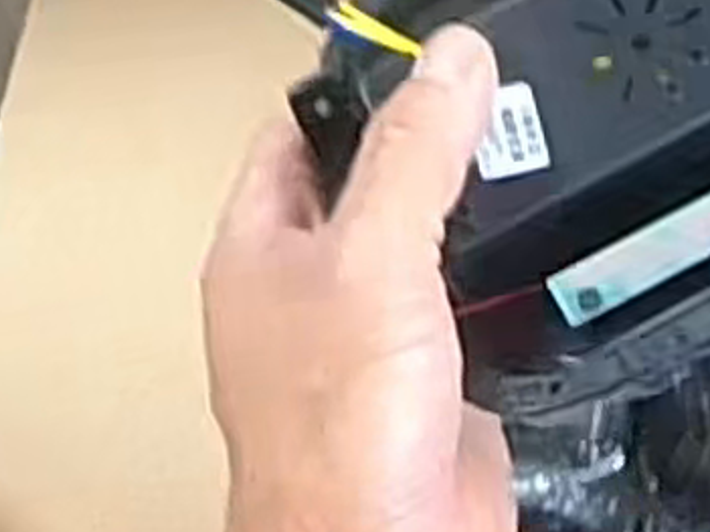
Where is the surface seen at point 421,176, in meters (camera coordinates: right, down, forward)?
(0.014, -0.018, 0.294)

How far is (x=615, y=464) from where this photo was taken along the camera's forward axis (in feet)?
2.594

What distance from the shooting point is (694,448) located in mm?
775

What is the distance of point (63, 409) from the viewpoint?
61.0 cm

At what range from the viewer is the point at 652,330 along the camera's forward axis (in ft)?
0.992

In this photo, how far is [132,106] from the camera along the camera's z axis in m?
0.623

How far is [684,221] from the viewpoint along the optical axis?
12.07 inches

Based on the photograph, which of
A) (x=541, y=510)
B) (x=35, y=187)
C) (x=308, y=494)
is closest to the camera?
(x=308, y=494)

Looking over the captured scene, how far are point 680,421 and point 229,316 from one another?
510 mm

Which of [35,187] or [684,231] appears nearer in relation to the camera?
[684,231]

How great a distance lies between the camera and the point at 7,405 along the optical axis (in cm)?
60.6

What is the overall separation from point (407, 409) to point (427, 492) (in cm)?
1.8

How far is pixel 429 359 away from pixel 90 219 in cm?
35.4

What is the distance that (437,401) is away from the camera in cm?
29.5

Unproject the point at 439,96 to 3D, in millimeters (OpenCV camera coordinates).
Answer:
(18, -36, 302)

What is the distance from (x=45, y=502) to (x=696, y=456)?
356 millimetres

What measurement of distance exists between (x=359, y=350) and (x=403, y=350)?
1.1 cm

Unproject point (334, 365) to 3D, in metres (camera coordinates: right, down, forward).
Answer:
(-0.004, 0.019, 0.282)

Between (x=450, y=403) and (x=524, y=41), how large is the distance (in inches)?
3.43

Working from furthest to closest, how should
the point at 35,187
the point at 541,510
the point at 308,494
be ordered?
the point at 541,510 > the point at 35,187 > the point at 308,494

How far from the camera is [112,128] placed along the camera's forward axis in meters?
0.621

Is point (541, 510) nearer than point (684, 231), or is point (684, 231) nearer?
point (684, 231)
